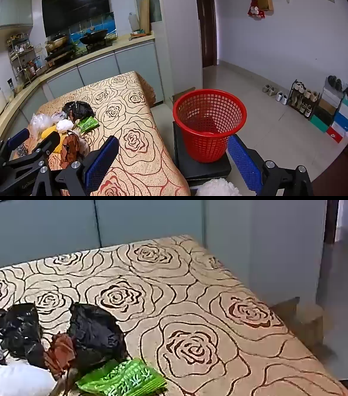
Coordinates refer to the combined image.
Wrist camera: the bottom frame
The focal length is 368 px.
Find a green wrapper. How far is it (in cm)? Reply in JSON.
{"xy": [121, 382], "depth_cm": 29.7}
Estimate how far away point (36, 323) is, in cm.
38.6
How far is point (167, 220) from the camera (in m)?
1.211
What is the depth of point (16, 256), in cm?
105.1
